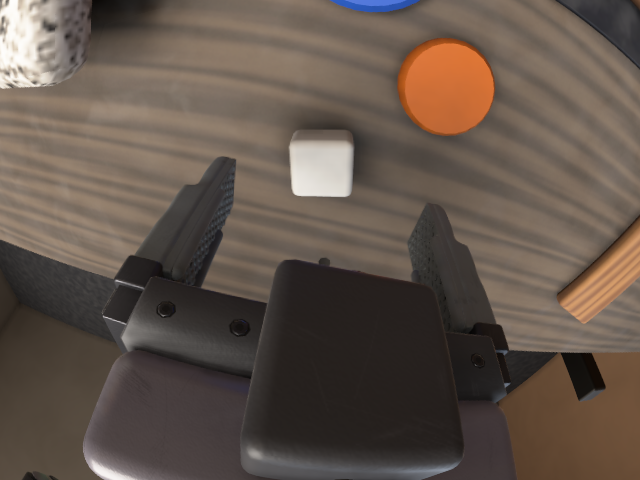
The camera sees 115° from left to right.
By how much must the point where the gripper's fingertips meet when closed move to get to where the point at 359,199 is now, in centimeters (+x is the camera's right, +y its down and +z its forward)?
(2.6, -1.2, 8.2)

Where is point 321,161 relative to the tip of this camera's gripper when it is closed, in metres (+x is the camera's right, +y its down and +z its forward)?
(-0.003, -0.029, 0.034)

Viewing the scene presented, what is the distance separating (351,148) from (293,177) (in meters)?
0.04

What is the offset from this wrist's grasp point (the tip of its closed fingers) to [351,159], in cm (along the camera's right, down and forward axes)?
(1.5, -3.1, 3.4)

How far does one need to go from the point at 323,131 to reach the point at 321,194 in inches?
1.63

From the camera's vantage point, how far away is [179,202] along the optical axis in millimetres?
110

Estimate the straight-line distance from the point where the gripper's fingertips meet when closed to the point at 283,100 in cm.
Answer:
8.7

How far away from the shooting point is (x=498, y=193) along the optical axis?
0.23 m

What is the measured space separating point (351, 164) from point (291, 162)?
0.04m

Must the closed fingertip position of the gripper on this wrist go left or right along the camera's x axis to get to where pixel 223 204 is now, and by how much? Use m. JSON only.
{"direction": "left", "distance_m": 0.048}

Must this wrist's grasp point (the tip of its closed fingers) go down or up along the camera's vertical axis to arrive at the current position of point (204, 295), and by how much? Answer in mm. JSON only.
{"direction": "down", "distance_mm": 32}

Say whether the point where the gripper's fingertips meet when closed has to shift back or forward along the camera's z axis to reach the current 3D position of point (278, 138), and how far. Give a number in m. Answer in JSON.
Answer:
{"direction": "forward", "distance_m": 0.055}

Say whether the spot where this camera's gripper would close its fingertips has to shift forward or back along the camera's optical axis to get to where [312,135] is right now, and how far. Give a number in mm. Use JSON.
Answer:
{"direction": "forward", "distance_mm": 36}

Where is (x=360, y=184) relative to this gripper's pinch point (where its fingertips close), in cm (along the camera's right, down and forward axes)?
(2.6, -2.2, 7.4)

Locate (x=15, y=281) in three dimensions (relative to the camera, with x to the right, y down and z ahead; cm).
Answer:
(-243.7, 33.2, 170.7)

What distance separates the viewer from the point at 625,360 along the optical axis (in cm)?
118.2

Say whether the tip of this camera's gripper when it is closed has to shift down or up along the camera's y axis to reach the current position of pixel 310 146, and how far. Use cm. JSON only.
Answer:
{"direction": "up", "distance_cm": 3.8}

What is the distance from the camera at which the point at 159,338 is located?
60 mm

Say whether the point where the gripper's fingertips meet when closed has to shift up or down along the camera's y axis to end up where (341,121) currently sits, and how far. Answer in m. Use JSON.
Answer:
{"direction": "up", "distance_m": 0.060}

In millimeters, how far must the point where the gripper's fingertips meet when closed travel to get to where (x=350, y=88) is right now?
85
